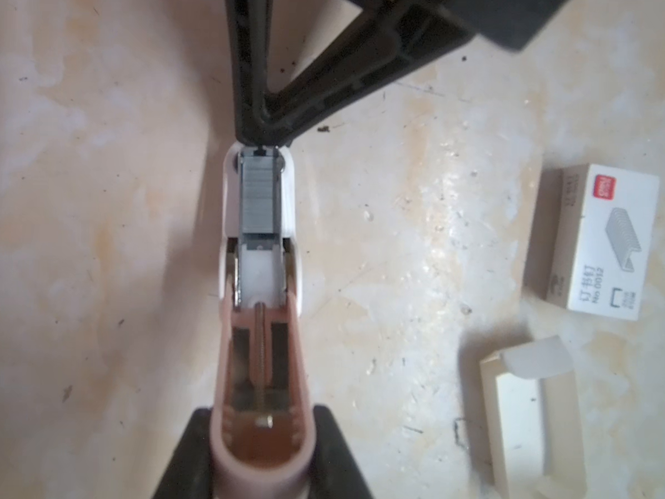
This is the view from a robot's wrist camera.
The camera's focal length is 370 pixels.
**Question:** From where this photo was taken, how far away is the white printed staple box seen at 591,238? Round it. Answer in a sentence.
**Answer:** I'd say 7 in.

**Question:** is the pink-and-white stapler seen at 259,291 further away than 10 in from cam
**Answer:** Nope

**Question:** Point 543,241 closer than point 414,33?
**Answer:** Nope

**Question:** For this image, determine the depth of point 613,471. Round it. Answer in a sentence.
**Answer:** It's about 8 in away.

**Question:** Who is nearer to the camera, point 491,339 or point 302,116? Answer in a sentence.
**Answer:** That's point 302,116.

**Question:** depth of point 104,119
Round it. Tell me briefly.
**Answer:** 5 in.

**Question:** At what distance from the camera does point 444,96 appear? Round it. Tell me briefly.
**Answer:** Looks like 6 in.

